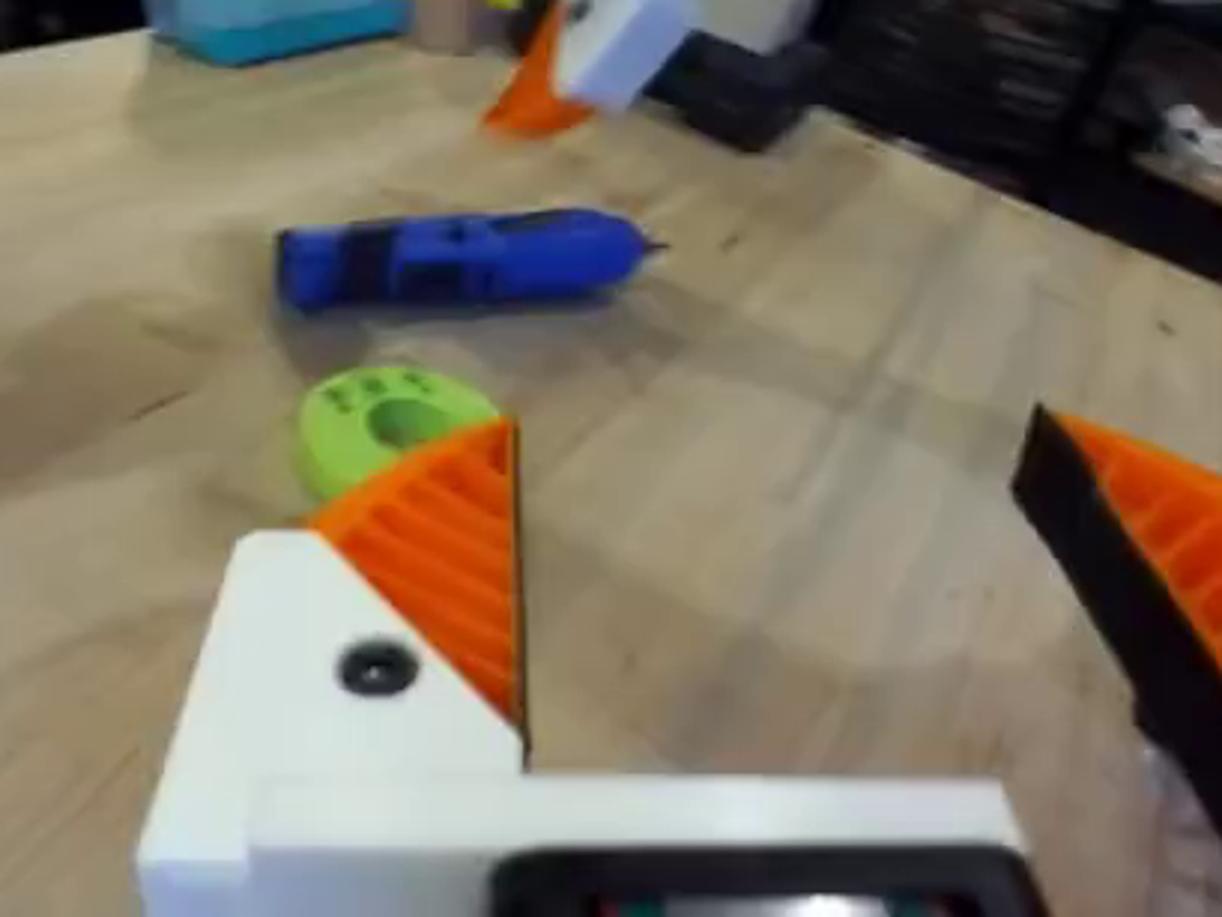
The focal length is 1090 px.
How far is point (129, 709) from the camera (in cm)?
31.8
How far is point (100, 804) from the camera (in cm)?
29.2
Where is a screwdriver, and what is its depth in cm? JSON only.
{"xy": [458, 258], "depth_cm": 52.2}
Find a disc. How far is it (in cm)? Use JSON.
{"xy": [395, 425], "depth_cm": 44.3}
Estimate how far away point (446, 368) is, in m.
0.504
